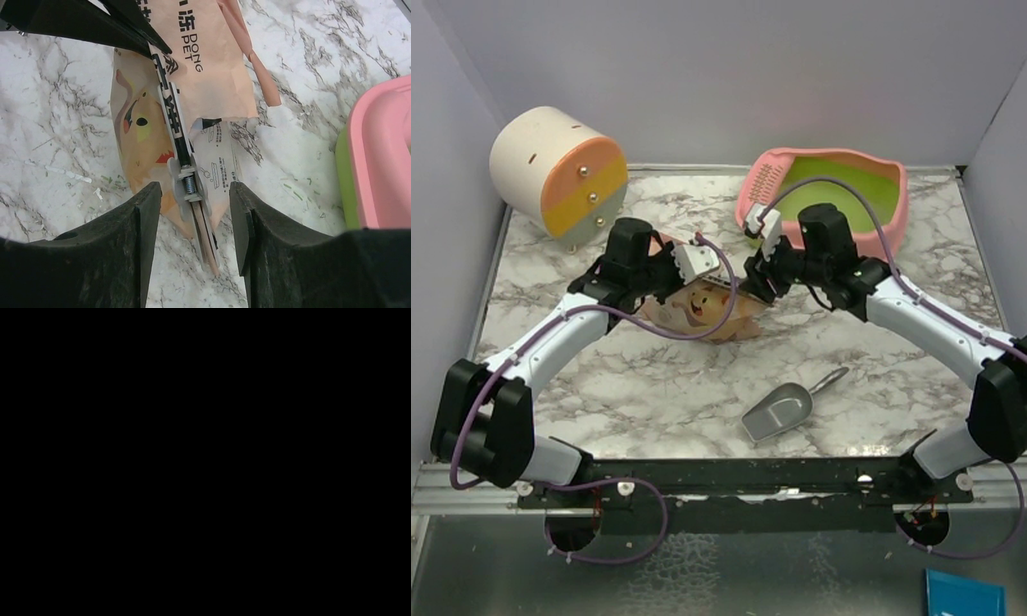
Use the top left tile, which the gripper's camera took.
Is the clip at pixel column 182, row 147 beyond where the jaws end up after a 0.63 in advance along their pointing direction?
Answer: Yes
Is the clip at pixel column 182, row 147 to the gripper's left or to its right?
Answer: Left
